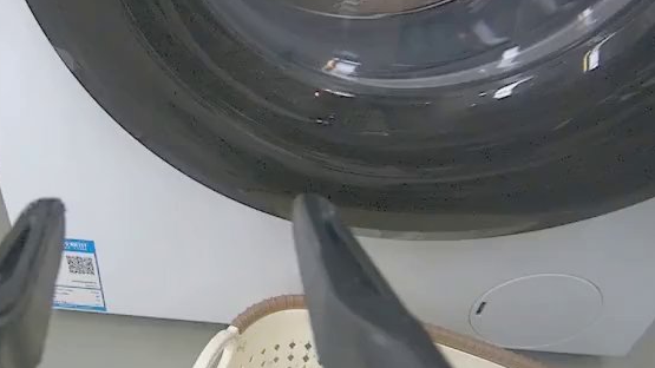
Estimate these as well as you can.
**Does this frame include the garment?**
No.

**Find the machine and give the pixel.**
(168, 251)

